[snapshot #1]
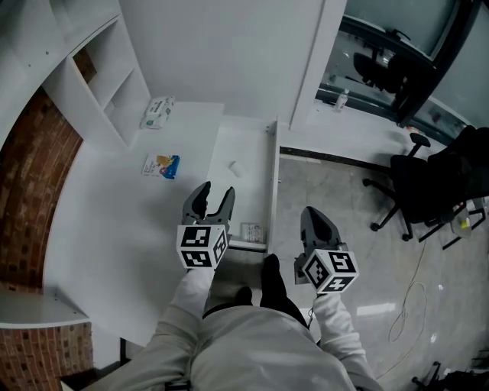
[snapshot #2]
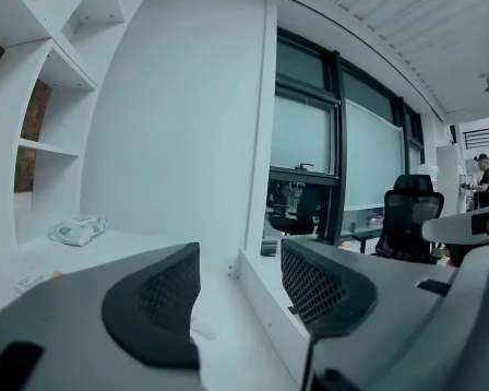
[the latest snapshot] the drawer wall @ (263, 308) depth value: 40 cm
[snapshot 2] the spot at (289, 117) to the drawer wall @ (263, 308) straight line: 135 cm
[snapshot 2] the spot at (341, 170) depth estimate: 141 cm
